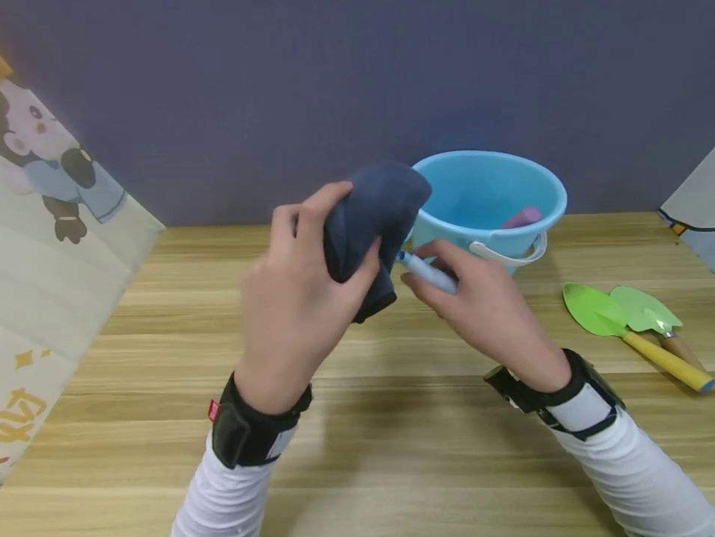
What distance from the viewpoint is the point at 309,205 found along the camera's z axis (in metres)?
0.22

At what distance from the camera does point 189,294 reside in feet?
2.01

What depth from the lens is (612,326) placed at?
1.628 feet

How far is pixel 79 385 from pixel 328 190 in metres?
0.50

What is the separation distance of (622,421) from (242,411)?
0.938ft

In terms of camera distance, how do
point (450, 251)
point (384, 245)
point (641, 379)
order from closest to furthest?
1. point (384, 245)
2. point (450, 251)
3. point (641, 379)

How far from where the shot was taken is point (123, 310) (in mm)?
578

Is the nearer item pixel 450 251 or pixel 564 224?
pixel 450 251

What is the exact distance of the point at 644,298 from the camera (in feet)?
1.71

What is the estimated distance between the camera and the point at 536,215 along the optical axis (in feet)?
1.37

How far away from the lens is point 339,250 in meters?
0.23

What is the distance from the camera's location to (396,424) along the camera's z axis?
0.43 metres

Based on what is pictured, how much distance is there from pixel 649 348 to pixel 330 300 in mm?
482

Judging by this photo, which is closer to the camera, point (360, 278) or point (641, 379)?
point (360, 278)

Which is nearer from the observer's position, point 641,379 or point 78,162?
point 641,379

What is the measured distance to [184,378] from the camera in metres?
0.49

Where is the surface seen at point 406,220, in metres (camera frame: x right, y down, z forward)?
(0.036, -0.039, 0.258)

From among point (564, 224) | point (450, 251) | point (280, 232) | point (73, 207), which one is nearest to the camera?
point (280, 232)

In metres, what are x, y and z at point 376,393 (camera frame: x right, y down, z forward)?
(0.026, 0.185, 0.462)

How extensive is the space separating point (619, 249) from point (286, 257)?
2.124 feet

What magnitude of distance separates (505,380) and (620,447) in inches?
3.70

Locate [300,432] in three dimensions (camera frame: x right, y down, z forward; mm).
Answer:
(-71, 227, 435)

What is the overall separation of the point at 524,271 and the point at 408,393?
32.2 cm
